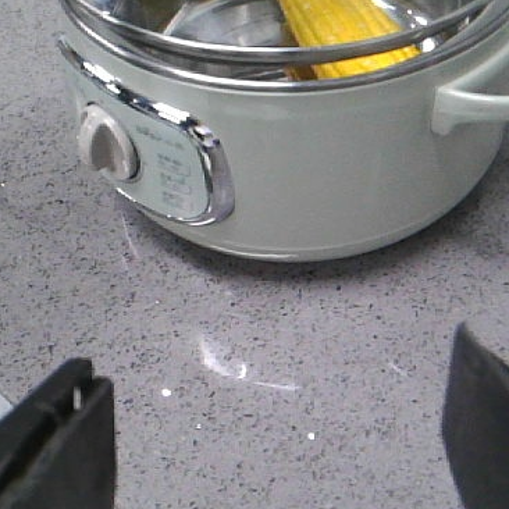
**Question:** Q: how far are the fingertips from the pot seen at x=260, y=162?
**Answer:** 18.8cm

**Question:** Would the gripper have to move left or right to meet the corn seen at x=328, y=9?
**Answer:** right

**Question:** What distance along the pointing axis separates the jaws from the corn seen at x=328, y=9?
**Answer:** 29.7cm

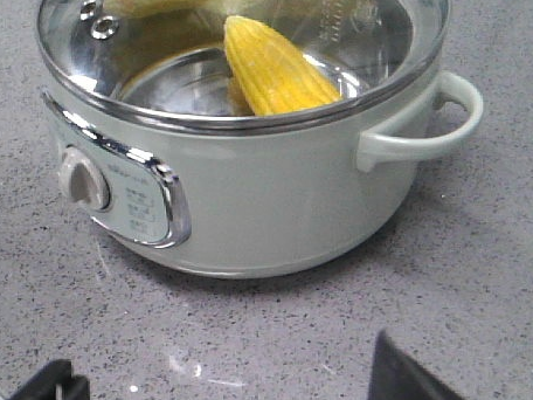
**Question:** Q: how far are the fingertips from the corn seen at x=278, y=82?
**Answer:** 28.3cm

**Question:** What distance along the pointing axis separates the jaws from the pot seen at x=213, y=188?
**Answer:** 18.6cm

